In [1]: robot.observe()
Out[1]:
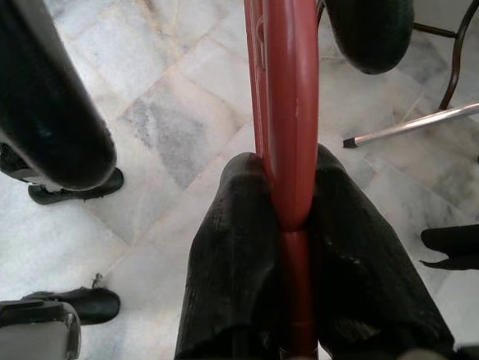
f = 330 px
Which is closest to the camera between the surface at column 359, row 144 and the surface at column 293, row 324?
the surface at column 293, row 324
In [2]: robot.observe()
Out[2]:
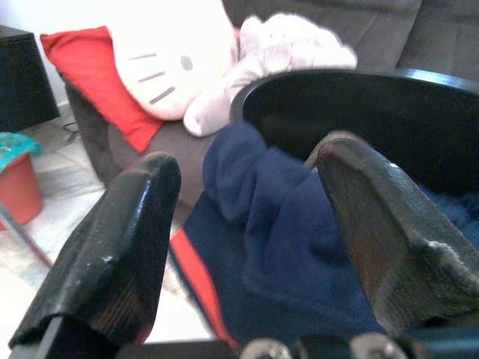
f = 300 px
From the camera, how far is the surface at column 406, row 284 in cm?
about 6.3 centimetres
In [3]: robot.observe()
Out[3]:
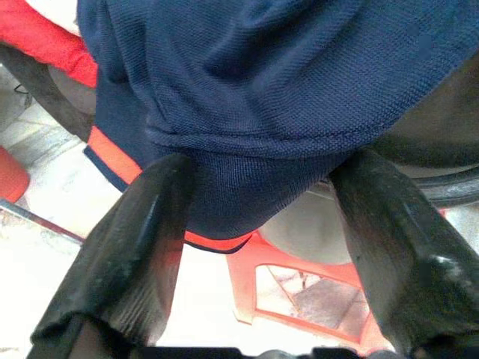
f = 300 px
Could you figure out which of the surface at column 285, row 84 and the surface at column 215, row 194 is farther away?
the surface at column 215, row 194
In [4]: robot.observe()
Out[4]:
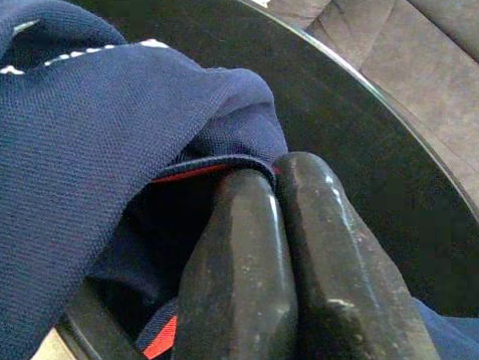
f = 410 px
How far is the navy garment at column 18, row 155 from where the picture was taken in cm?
about 6.8 centimetres
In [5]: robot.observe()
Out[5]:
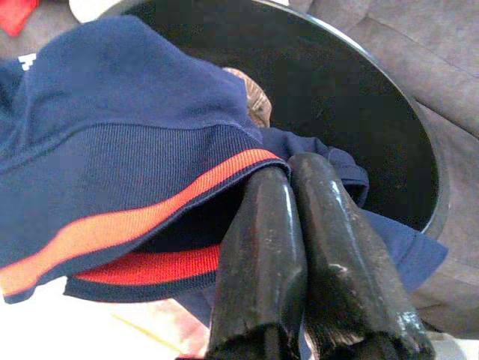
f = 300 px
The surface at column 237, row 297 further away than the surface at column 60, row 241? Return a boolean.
false
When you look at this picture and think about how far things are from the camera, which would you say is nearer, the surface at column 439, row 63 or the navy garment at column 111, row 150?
the navy garment at column 111, row 150
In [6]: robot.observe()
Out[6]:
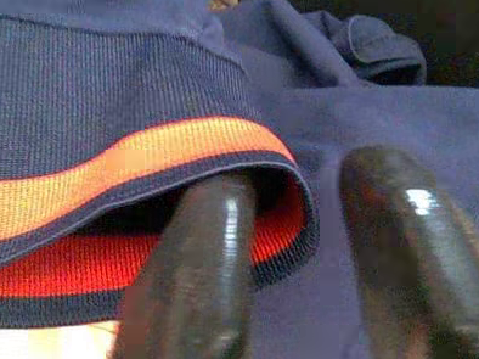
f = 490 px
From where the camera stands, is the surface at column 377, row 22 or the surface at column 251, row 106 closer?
the surface at column 251, row 106
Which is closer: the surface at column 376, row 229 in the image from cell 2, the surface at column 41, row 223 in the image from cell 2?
the surface at column 376, row 229 in the image from cell 2
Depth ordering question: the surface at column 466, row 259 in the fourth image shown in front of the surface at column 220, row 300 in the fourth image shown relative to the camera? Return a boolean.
false
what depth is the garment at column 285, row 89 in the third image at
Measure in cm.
about 7.8 centimetres
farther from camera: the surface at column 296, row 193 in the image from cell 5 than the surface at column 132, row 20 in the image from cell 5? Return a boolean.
false
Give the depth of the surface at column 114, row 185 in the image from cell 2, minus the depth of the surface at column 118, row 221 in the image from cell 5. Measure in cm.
-2.3 centimetres
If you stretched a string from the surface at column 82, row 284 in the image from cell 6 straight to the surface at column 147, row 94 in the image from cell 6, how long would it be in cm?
about 4.3 centimetres
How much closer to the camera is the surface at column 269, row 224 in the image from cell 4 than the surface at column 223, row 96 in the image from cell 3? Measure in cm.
2.4 centimetres
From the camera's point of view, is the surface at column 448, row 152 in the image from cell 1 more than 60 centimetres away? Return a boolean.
true
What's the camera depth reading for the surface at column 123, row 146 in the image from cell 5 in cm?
about 10.4 centimetres
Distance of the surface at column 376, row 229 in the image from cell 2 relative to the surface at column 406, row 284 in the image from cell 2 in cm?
about 1.2 centimetres
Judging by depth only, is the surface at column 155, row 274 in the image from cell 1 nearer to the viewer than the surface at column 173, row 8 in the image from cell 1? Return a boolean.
true
